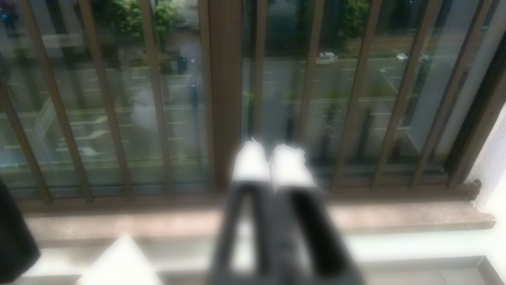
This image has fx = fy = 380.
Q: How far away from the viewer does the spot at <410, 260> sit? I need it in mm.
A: Approximately 1309 millimetres
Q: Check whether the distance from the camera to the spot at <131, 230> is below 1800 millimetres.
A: Yes
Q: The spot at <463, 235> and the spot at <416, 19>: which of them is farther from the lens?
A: The spot at <463, 235>
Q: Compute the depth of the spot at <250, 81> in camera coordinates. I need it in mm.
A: Approximately 974 millimetres
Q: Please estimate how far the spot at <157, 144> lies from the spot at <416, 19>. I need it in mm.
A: Approximately 725 millimetres
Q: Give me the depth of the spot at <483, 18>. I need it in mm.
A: Approximately 940 millimetres
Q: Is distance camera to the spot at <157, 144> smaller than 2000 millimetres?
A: Yes
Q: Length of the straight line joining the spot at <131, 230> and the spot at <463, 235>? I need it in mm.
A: Approximately 1071 millimetres
